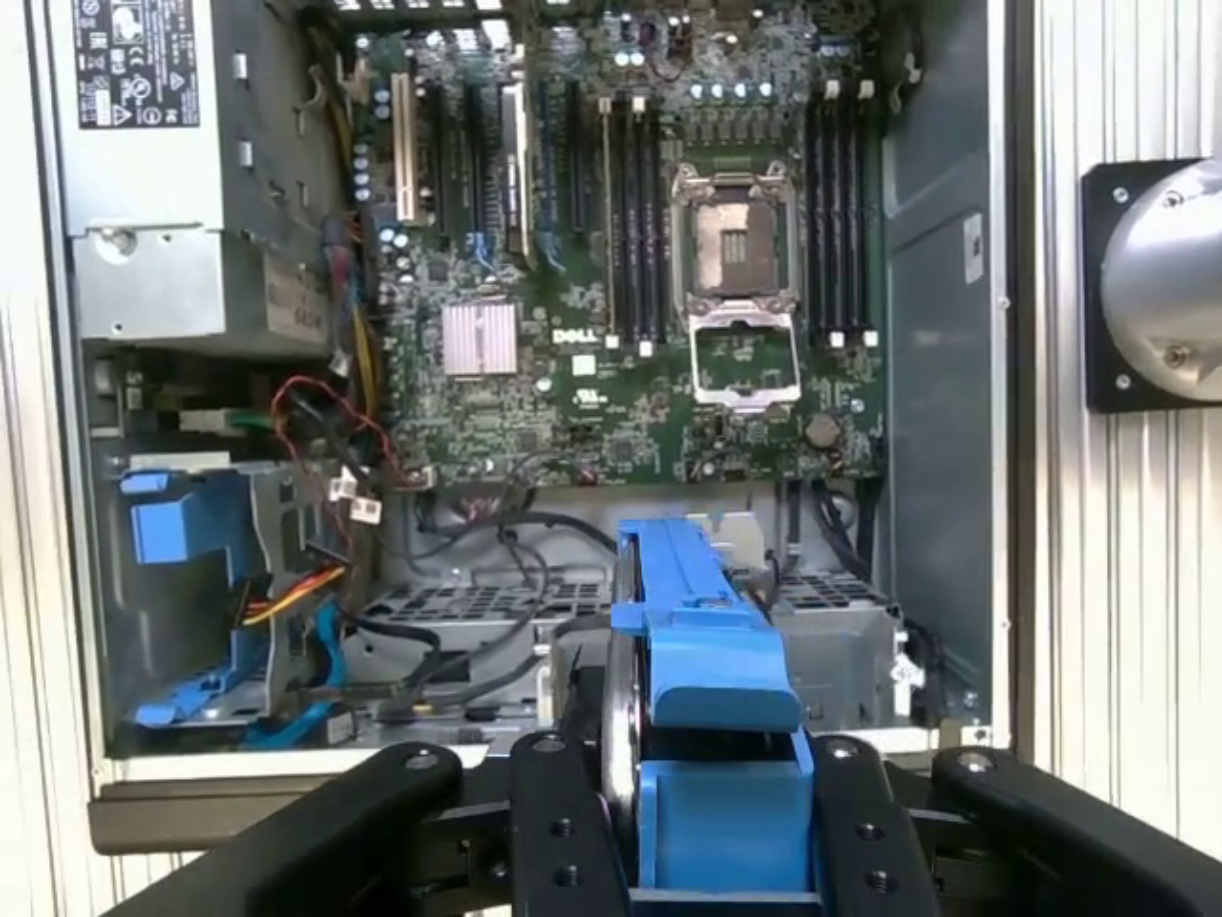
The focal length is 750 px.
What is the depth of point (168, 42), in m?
0.307
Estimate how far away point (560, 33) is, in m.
0.449
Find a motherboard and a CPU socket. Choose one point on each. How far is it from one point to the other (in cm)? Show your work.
Motherboard: at (621, 220), depth ~ 45.5 cm
CPU socket: at (732, 218), depth ~ 45.7 cm
Difference in the image plane ~ 6.8 cm
Depth difference = 45.7 - 45.5 = 0.2 cm
Distance = sqrt(difference in the image plane**2 + depth difference**2) = sqrt(6.8**2 + 0.2**2) = 6.8 cm
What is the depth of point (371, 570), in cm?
44.9
